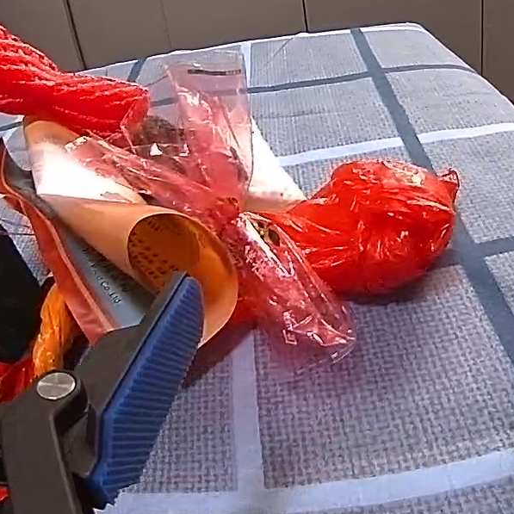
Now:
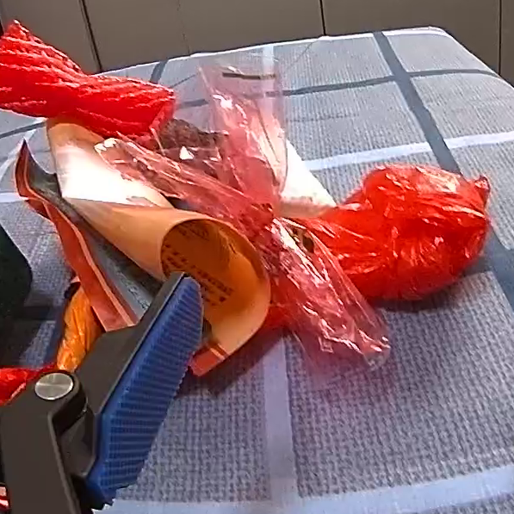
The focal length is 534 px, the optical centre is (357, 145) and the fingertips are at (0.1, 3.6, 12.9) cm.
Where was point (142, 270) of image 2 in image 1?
[113, 265]
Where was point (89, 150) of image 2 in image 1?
[63, 147]
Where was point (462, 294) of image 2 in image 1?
[430, 288]
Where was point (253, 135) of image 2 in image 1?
[219, 131]
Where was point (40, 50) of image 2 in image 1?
[17, 48]
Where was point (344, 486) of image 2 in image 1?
[309, 478]
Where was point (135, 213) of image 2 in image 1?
[105, 209]
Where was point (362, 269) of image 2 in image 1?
[329, 263]
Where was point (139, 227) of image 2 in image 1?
[108, 222]
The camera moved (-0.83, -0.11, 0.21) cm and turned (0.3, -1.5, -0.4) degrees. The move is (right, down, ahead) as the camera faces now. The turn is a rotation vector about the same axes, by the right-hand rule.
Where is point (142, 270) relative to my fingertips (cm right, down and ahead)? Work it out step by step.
In image 1: (113, 265)
Lens distortion: too large to triangulate
Depth by eye ~ 20.4 cm
Right of the camera ~ -8.9 cm
Down from the camera ~ 5.2 cm
Offset = (right, down, depth) - fingertips = (-8.9, 5.2, 20.4) - (0.1, 3.6, 12.9) = (-9.0, 1.6, 7.5) cm
Between the fingers? no
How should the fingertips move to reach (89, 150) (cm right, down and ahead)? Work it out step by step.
In image 1: (63, 147)
Lens distortion: too large to triangulate
Depth by eye ~ 23.3 cm
Right of the camera ~ -12.8 cm
Down from the camera ~ 0.2 cm
Offset = (right, down, depth) - fingertips = (-12.8, 0.2, 23.3) - (0.1, 3.6, 12.9) = (-12.9, -3.4, 10.4) cm
Between the fingers? no
